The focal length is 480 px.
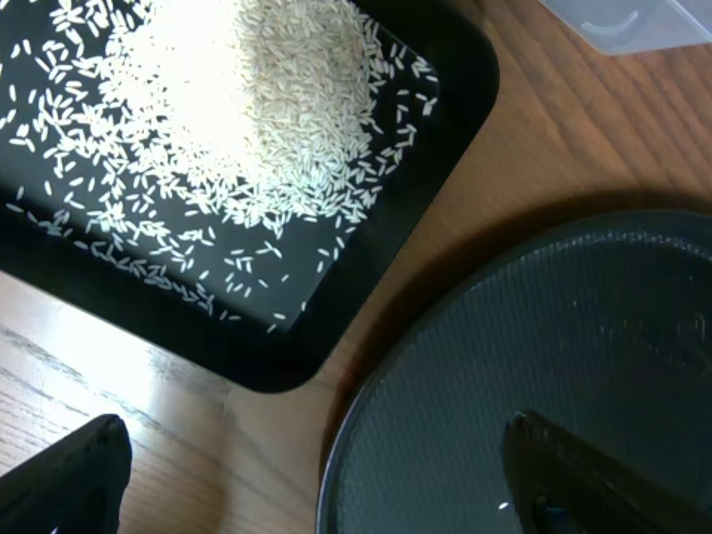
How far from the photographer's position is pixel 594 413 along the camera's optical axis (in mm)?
325

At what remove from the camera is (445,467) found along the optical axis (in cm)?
30.8

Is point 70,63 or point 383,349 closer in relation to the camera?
point 70,63

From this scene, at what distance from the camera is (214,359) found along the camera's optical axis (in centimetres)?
22.4

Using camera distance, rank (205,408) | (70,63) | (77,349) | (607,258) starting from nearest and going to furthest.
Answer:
(70,63), (77,349), (205,408), (607,258)

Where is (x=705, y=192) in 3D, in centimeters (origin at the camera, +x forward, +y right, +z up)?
(30.5, 20.9, 4.5)

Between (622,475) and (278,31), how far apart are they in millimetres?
215

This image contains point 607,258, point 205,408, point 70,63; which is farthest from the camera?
point 607,258

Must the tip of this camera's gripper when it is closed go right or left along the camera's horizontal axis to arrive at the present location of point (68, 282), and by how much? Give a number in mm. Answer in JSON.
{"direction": "left", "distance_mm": 122}

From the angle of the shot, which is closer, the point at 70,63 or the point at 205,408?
the point at 70,63

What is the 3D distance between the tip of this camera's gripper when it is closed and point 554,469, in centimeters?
4.3

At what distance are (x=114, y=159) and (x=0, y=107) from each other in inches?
2.03

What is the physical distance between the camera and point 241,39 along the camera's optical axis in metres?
0.216

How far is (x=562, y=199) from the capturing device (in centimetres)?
28.3

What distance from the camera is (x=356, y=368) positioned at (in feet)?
0.918

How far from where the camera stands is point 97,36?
0.201 meters

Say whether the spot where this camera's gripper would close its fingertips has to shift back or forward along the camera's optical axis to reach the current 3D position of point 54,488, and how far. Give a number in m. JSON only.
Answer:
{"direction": "back", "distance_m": 0.030}

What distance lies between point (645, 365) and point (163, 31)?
340 millimetres

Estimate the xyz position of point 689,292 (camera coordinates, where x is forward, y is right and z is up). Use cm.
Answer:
(31.6, 20.7, -1.6)

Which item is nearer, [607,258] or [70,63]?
[70,63]

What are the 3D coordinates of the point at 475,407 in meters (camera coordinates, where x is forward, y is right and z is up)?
(0.301, 0.072, -0.086)

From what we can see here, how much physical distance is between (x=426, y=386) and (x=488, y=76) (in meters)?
0.171

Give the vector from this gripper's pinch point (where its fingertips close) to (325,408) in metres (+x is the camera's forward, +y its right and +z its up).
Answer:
(0.187, -0.010, -0.049)

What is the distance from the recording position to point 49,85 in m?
0.201

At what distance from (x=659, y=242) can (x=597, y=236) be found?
44 mm

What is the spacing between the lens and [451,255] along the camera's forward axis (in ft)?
0.903

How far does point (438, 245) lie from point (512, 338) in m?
0.076
